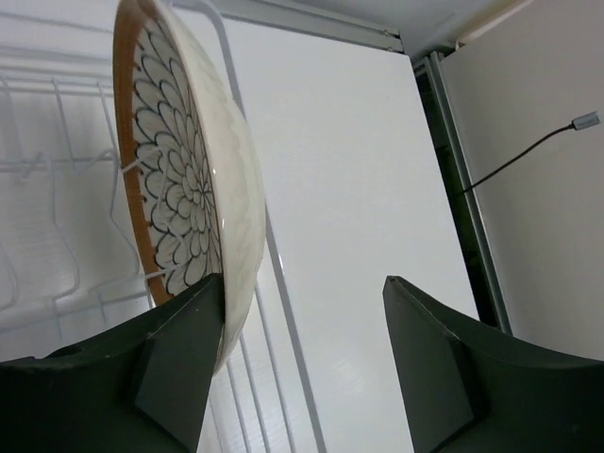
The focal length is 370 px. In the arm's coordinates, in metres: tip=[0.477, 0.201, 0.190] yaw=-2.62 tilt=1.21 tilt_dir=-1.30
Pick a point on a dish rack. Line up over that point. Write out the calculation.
Dish rack: pixel (74, 280)
Going straight down, the gripper lands at: (167, 313)
Gap right in the picture ≈ -0.072 m
Gap up in the picture ≈ 0.022 m
Picture right, in the arm's axes = (cos(yaw), sin(yaw)) = (cos(-2.62), sin(-2.62)) = (-0.867, -0.498)
Picture up, in the arm's axes = (-sin(yaw), cos(yaw)) = (0.498, -0.867)
Move = gap right · picture right + gap up · picture up = -0.072 · (-0.867, -0.498) + 0.022 · (0.498, -0.867) = (0.073, 0.017) m
Goal = tip + move = (0.477, 0.201) + (0.073, 0.017) = (0.550, 0.218) m
Distance to move = √(0.073² + 0.017²) = 0.075 m
Lined up before moving (within 0.02 m)? 0.075 ≥ 0.02, so no
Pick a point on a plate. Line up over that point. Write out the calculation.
Plate: pixel (176, 153)
Going straight down, the gripper lands at: (167, 313)
Gap right in the picture ≈ -0.034 m (measured in the arm's xy plane; from this camera angle, the point appears right of the landing spot)
Gap up in the picture ≈ 0.086 m
Picture right, in the arm's axes = (cos(yaw), sin(yaw)) = (cos(-2.62), sin(-2.62)) = (-0.867, -0.498)
Picture up, in the arm's axes = (-sin(yaw), cos(yaw)) = (0.498, -0.867)
Move = gap right · picture right + gap up · picture up = -0.034 · (-0.867, -0.498) + 0.086 · (0.498, -0.867) = (0.072, -0.058) m
Goal = tip + move = (0.477, 0.201) + (0.072, -0.058) = (0.549, 0.143) m
Distance to move = √(0.072² + (-0.058)²) = 0.092 m
Lined up before moving (within 0.02 m)? 0.092 ≥ 0.02, so no
